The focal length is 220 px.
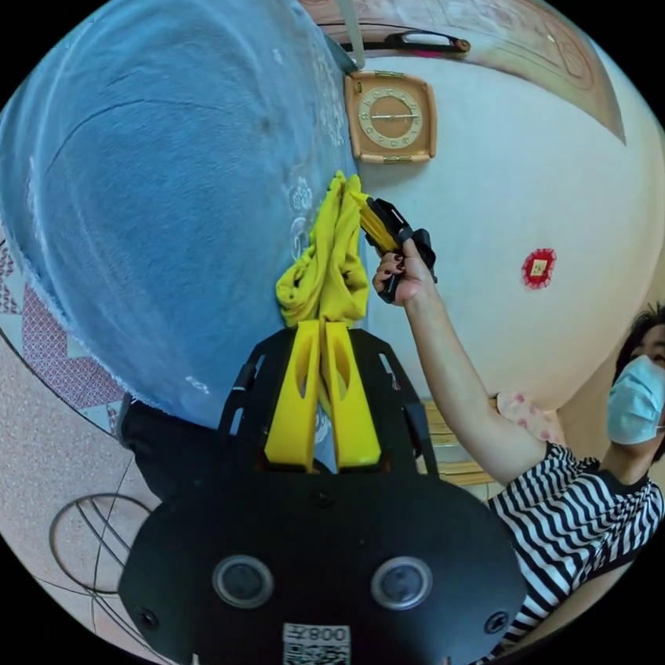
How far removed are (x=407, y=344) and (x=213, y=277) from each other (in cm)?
220.2

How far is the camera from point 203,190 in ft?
0.376

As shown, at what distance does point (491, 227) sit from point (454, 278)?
0.497 meters

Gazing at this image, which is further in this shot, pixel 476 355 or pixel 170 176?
pixel 476 355

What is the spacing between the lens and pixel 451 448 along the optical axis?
2.406 m

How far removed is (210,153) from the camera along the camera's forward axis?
0.354 ft

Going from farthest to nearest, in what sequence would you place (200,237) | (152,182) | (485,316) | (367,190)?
(485,316) > (367,190) > (200,237) > (152,182)

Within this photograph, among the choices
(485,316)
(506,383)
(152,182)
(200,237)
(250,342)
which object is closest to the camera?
(152,182)

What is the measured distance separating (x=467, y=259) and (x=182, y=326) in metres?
1.809

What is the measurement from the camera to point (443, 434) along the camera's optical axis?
7.972 feet

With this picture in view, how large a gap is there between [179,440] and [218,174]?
542mm

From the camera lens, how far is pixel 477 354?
2118 millimetres

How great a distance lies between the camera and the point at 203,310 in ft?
0.491

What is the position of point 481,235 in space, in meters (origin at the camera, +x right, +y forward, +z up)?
(1.075, 1.282, 0.686)

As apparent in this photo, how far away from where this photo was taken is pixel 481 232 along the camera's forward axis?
126.2cm

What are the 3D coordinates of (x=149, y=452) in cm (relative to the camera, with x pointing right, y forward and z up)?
(-44.1, 36.9, -29.5)

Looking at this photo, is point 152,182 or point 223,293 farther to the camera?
point 223,293

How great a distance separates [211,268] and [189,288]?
2.2 centimetres

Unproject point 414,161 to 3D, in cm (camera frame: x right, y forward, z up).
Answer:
(47.0, 95.9, 94.6)

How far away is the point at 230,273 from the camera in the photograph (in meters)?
0.163

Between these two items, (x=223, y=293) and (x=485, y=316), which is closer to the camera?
(x=223, y=293)

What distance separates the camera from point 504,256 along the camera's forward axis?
4.366ft

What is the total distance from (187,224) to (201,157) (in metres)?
0.050
